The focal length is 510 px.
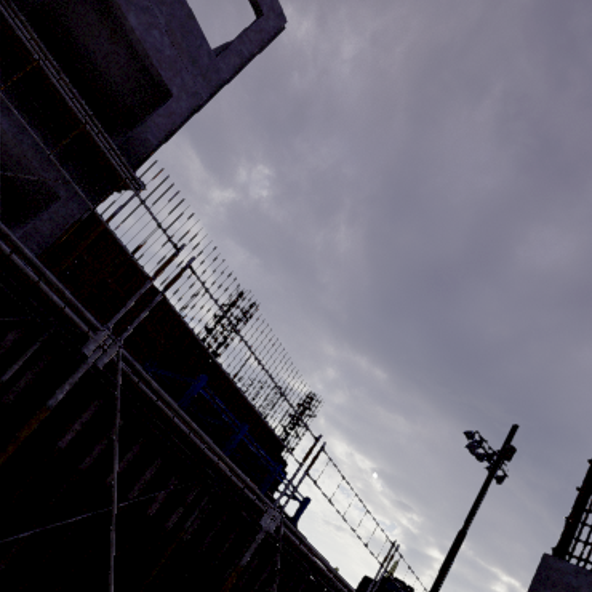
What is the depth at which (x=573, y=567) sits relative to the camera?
515cm

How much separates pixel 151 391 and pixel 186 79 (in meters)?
9.97

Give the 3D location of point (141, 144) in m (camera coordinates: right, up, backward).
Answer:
(-3.79, 3.49, -12.95)

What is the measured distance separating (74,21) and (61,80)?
226 inches

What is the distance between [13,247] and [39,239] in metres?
6.80

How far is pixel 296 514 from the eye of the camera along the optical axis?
13.7 m

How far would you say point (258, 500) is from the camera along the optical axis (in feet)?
25.7

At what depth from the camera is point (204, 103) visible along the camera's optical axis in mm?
14420

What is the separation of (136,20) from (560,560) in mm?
13441

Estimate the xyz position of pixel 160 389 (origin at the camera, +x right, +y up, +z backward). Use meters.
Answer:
(-1.65, -1.16, -5.96)

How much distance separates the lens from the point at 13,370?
611 cm

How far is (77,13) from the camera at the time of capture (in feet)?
46.5

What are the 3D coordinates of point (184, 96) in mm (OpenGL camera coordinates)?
(-2883, 4833, -13801)

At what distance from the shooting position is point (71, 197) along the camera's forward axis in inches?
461

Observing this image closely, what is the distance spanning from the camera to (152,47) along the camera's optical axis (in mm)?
13098

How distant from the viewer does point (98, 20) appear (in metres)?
13.9
